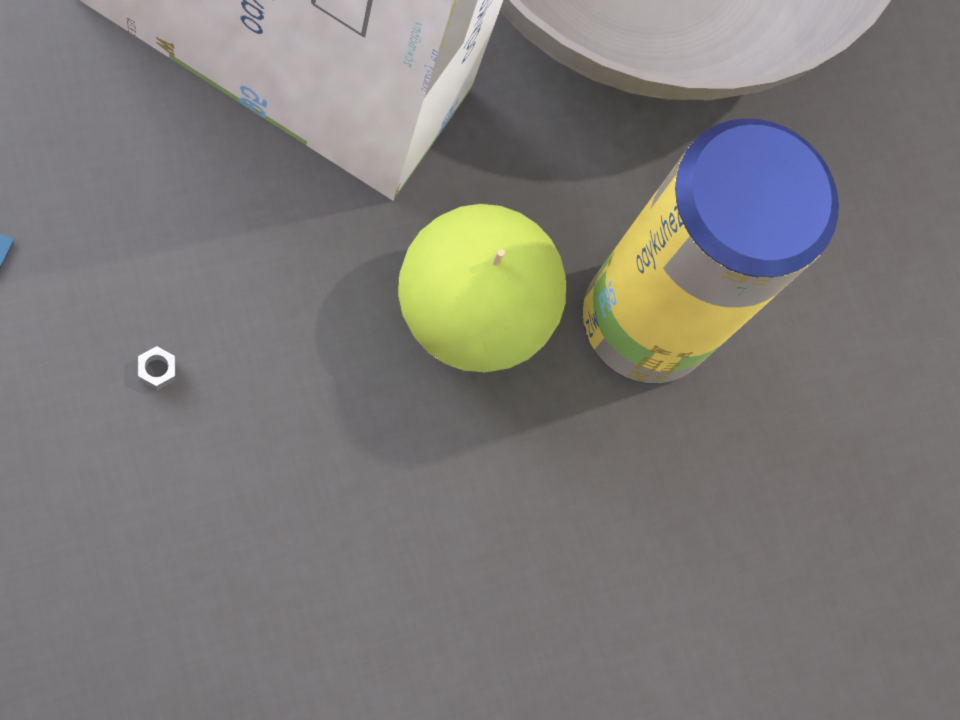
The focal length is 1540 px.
Operator: Now determine: the can at (710, 249) or the nut at (150, 357), which is farther from the camera?
Robot: The nut.
Operator: Looking at this photo, what's the depth of pixel (699, 37) (millimetres)?
Robot: Around 635 mm.
Operator: Tell me the distance from the camera to pixel (476, 283). Answer in millimetres.
Robot: Around 535 mm.
Operator: So is pixel (652, 295) further from the camera than 400 mm, would you say? (Y/N)
Robot: Y.
Operator: Give me the depth of pixel (850, 224). Answer in millimetres.
Robot: Around 629 mm.
Operator: Give an estimate of the distance between pixel (793, 106) and the can at (710, 249). Answer in millimetres.
Robot: Around 194 mm.
Operator: Which sits further from the lens, pixel (367, 651) or pixel (793, 106)?
Robot: Pixel (793, 106).
